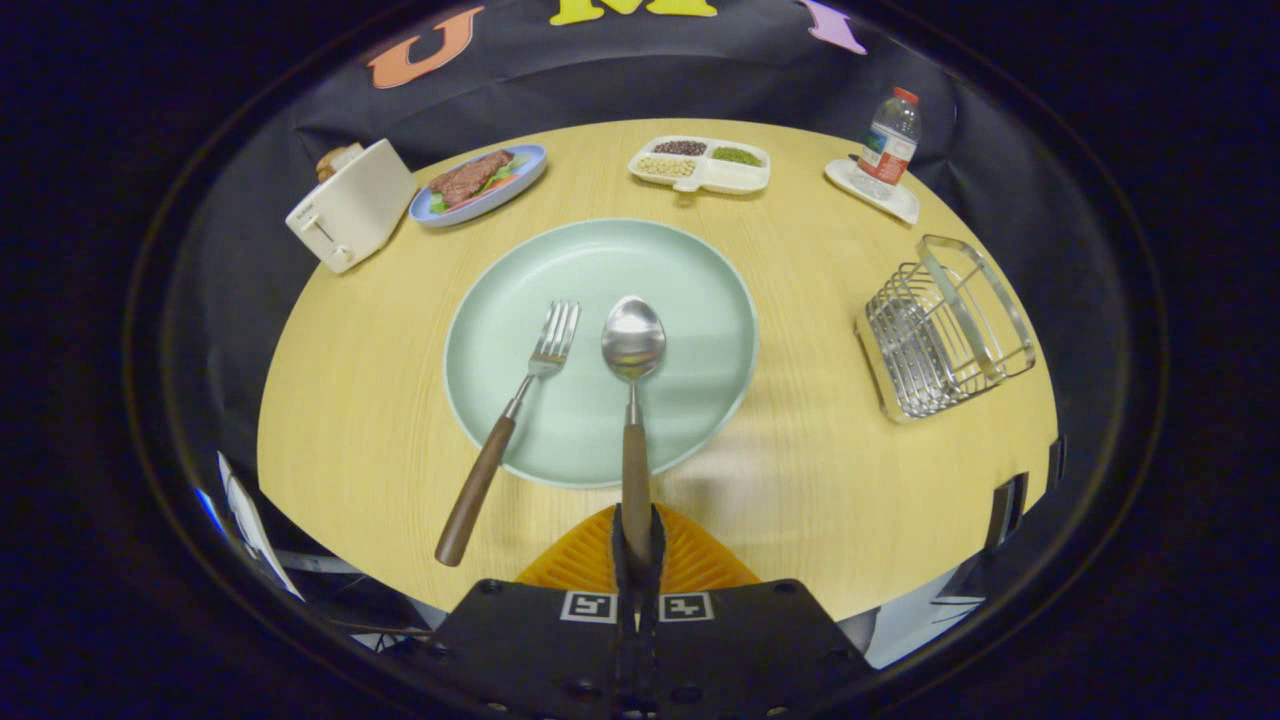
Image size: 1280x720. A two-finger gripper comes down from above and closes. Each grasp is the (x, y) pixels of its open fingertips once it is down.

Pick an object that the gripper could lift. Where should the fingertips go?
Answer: [[464, 468], [532, 479]]

